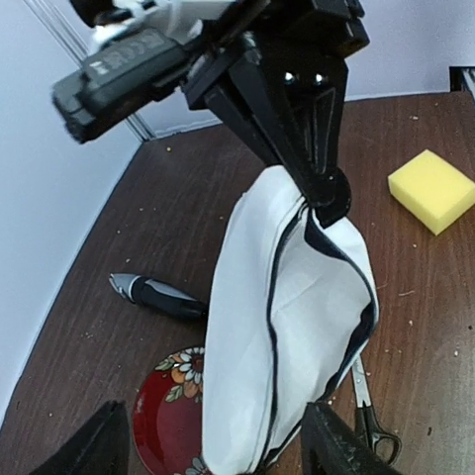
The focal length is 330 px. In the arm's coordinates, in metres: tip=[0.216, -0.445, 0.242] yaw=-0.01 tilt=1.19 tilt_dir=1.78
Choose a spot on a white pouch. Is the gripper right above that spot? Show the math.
White pouch: at (294, 309)
Spot straight below the gripper: (337, 453)
Offset right in the image ≈ 0.017 m (as if seen from straight overhead; perspective puts the point's pixel left of the landing spot)
Offset up in the image ≈ 0.058 m
Image right, in the arm's axes = (cos(yaw), sin(yaw)) = (cos(-0.01), sin(-0.01)) = (1.000, -0.010)
Image up, in the arm's axes = (-sin(yaw), cos(yaw)) = (0.010, 1.000)
Move = offset right × image right + offset up × image up = 0.017 × (1.000, -0.010) + 0.058 × (0.010, 1.000) = (0.018, 0.058) m
Target = tip + move = (0.216, -0.445) + (0.018, 0.058) = (0.234, -0.387) m
Distance to move = √(0.018² + 0.058²) = 0.061 m
Lined up (within 0.02 m)? 0.061 ≥ 0.02, so no
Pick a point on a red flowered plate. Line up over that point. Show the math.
Red flowered plate: at (168, 408)
Spot straight below the gripper: (337, 453)
Offset right in the image ≈ -0.176 m
Offset up in the image ≈ 0.064 m
Image right, in the arm's axes = (cos(yaw), sin(yaw)) = (cos(-0.01), sin(-0.01)) = (1.000, -0.010)
Image up, in the arm's axes = (-sin(yaw), cos(yaw)) = (0.010, 1.000)
Move = offset right × image right + offset up × image up = -0.176 × (1.000, -0.010) + 0.064 × (0.010, 1.000) = (-0.175, 0.066) m
Target = tip + move = (0.216, -0.445) + (-0.175, 0.066) = (0.041, -0.379) m
Distance to move = √((-0.175)² + 0.066²) = 0.187 m
Lined up before moving (within 0.02 m)? 0.187 ≥ 0.02, so no
